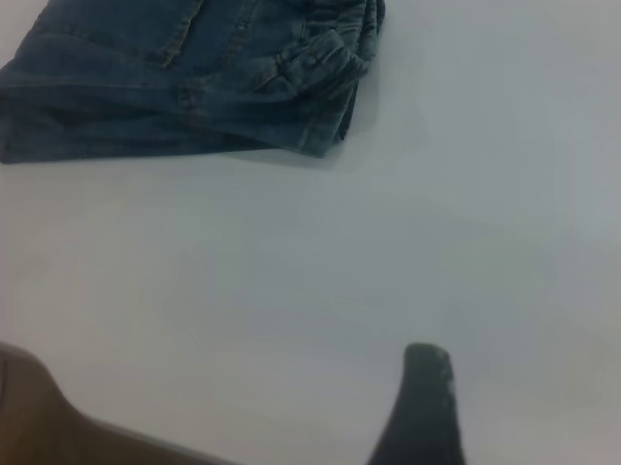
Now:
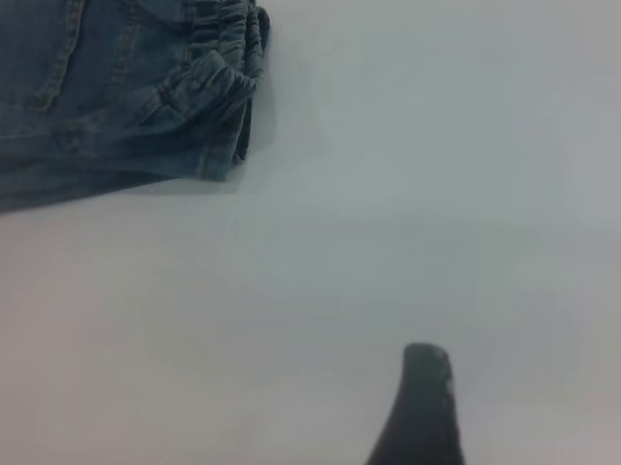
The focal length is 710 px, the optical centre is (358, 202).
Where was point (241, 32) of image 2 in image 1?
[360, 15]
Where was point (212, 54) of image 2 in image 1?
[331, 33]
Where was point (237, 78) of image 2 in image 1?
[352, 59]
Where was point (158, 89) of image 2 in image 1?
[276, 60]
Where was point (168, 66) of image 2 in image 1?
[286, 40]
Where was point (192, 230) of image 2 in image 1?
[286, 200]
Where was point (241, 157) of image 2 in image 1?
[341, 136]
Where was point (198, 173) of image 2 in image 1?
[299, 146]
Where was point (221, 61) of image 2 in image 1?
[339, 41]
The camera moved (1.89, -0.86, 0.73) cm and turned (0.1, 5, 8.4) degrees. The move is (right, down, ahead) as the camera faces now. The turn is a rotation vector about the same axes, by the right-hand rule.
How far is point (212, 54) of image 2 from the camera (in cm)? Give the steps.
Match in image 1: (331, 33)
Lens distortion: small
Without the rotation = (331, 33) rotated by (-0.1, -5, -8.4) degrees = (244, 43)
Disparity in x = 244 - 212 = 32 px
Pixels from centre = 244 - 358 = -114 px
Depth = (focal length × move right - pixels from centre × move ahead) / disparity = (710 × 1.89 - (-114) × 0.73) / 32 = (1341.9 - (-83.22)) / 32 = 1425.12 / 32 = 44.5 cm
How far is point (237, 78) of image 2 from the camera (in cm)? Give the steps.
Match in image 1: (352, 59)
Lens distortion: small
Without the rotation = (352, 59) rotated by (-0.1, -5, -8.4) degrees = (269, 66)
Disparity in x = 269 - 237 = 32 px
Pixels from centre = 269 - 358 = -89 px
Depth = (focal length × move right - pixels from centre × move ahead) / disparity = (710 × 1.89 - (-89) × 0.73) / 32 = (1341.9 - (-64.97)) / 32 = 1406.87 / 32 = 44.0 cm
